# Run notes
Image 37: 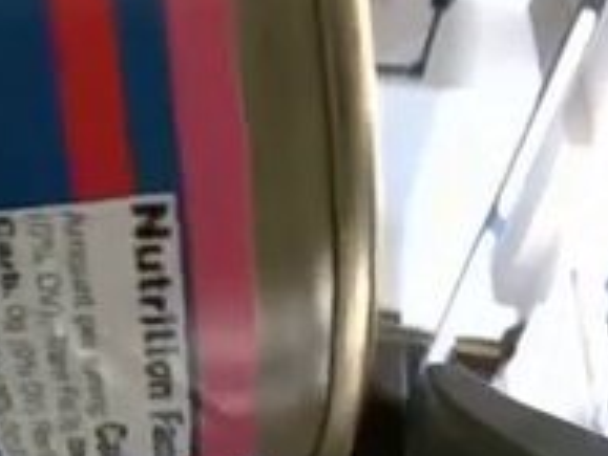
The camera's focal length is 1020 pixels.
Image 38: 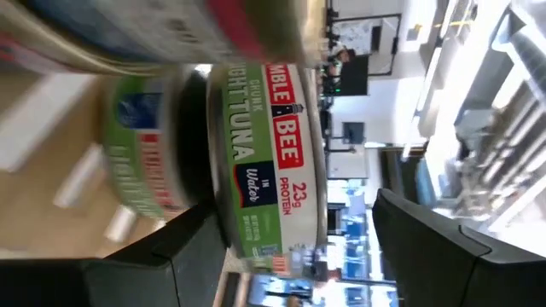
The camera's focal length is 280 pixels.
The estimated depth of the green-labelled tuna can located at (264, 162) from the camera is 0.085 m.
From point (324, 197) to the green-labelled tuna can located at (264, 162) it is 0.023 m.
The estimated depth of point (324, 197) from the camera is 0.090 m.
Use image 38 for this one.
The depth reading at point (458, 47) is 3.324 m.
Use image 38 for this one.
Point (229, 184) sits 0.086 m from the camera.
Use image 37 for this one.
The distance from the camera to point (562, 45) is 4.045 m.
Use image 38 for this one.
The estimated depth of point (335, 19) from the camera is 3.490 m.
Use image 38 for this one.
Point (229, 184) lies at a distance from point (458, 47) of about 4.160 m.
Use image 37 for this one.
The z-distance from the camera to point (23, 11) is 0.068 m.
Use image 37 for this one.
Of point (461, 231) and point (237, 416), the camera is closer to point (237, 416).
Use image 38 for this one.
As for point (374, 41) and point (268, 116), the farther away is point (374, 41).
